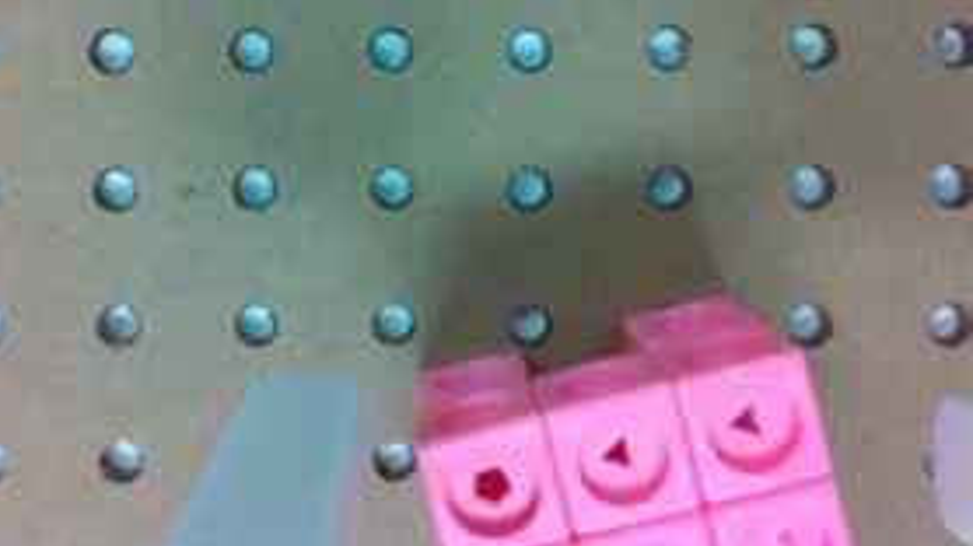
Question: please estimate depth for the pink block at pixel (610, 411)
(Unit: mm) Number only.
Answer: 158

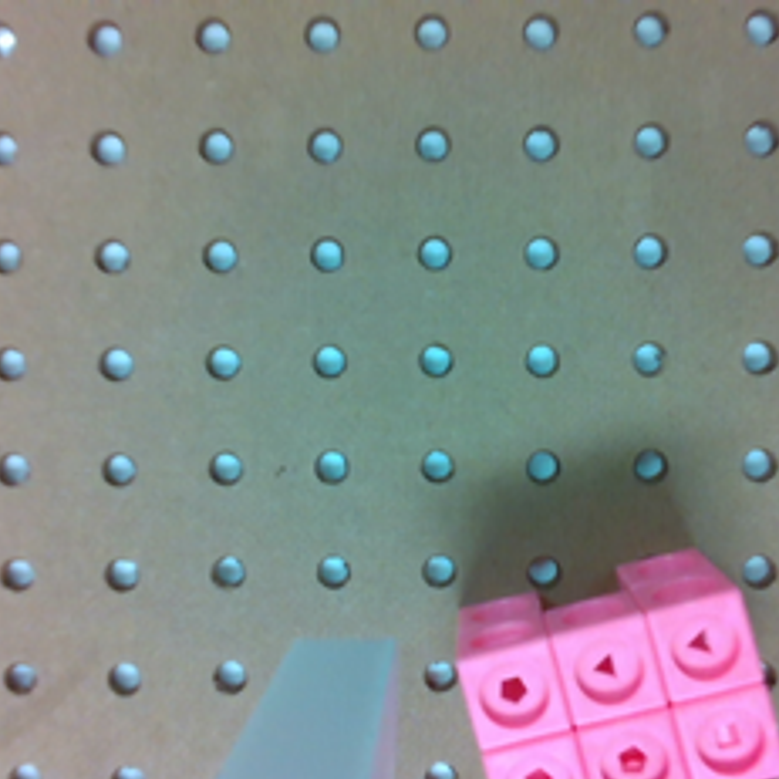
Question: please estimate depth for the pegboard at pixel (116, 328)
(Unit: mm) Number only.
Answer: 245

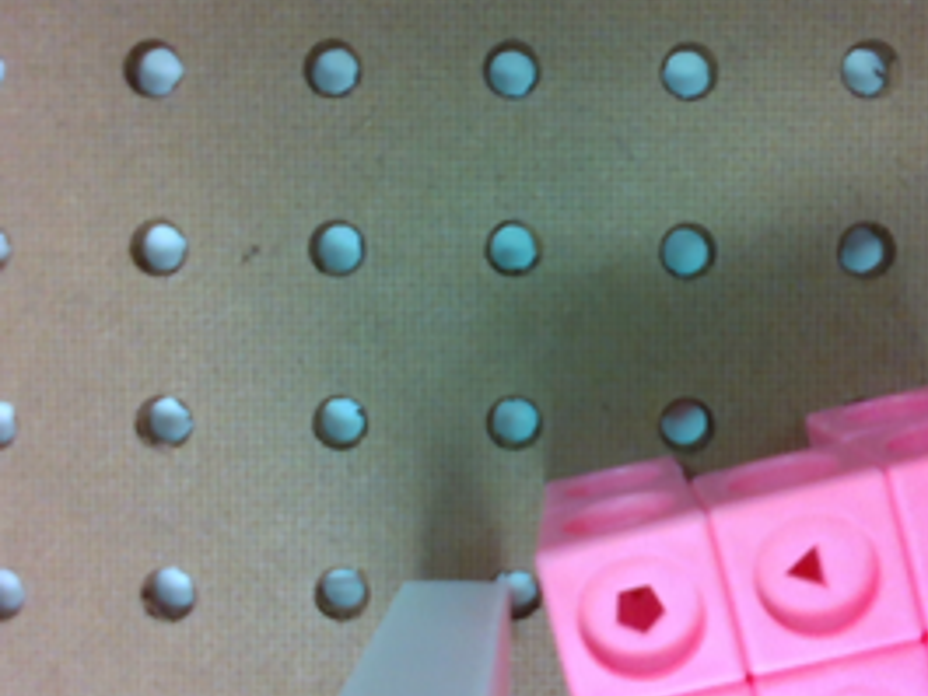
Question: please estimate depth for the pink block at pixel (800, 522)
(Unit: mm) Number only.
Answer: 118

